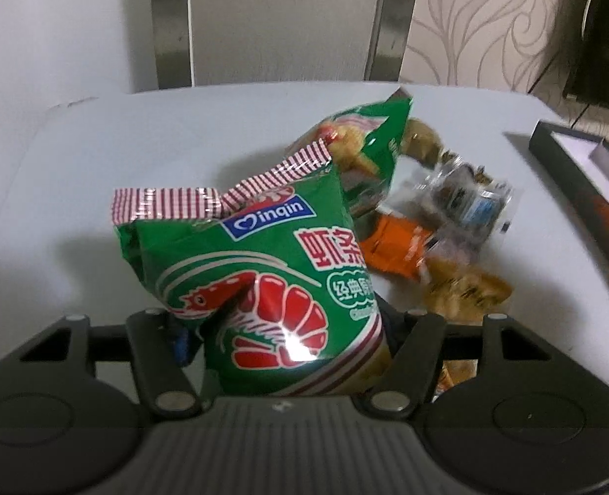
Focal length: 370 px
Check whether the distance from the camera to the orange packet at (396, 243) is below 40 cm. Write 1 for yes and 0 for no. 1
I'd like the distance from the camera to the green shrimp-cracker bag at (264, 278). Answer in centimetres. 9.4 cm
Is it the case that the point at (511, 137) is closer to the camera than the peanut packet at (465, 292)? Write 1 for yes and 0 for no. 0
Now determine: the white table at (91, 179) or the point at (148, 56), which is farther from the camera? The point at (148, 56)
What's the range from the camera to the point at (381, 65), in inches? 20.5 in
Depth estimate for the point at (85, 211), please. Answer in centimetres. 26.1 cm
